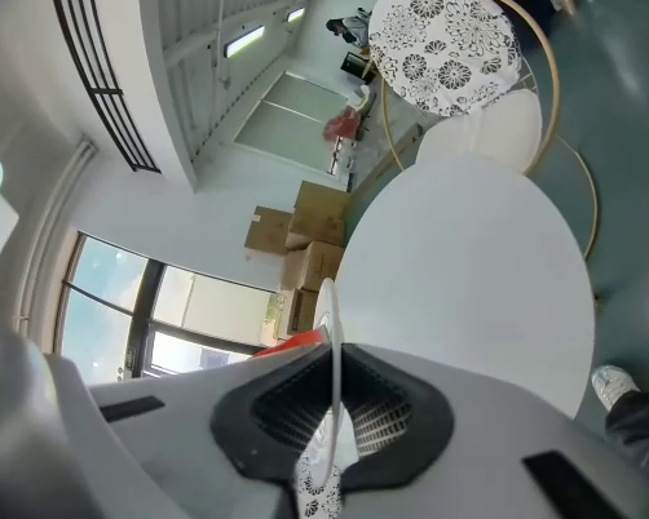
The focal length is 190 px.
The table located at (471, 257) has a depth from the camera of one hundred sixty-three millimetres.
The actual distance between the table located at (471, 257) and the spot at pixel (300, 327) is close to one thousand seven hundred eighty-two millimetres.
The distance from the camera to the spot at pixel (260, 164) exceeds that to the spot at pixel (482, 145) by two thousand seven hundred ninety-nine millimetres.
